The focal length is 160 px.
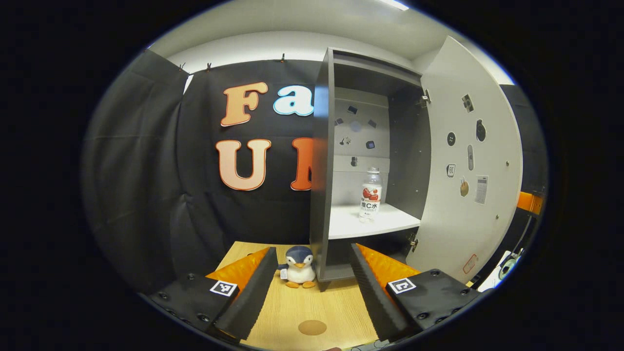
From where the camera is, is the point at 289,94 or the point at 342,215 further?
the point at 289,94

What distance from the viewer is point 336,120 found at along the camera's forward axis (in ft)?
2.114

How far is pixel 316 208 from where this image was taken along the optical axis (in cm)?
53.9

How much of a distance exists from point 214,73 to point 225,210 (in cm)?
103.1

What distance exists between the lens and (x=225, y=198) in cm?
78.6

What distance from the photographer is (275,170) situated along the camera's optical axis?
787 mm

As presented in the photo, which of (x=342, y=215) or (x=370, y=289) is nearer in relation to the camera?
(x=370, y=289)

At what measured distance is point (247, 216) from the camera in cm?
79.9

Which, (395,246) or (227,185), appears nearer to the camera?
(395,246)

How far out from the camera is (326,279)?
40.6 cm

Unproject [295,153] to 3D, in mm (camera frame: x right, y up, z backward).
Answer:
(-76, 140, -790)

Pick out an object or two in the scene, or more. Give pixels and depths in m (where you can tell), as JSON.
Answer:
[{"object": "round brown coaster", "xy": [312, 327]}, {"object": "wooden table", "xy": [287, 307]}, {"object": "grey cabinet", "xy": [321, 170]}, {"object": "clear bottle", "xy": [371, 195]}, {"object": "small penguin plush", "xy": [299, 267], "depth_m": 0.467}, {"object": "door", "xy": [468, 195]}]

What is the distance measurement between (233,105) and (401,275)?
3.272 feet

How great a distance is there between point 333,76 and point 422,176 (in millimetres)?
471

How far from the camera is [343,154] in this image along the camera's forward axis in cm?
66.0

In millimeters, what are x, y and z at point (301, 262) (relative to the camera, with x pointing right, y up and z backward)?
(-30, -329, -461)

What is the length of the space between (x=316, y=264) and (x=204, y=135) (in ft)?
3.031

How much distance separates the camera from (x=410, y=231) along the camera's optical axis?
47.5 centimetres
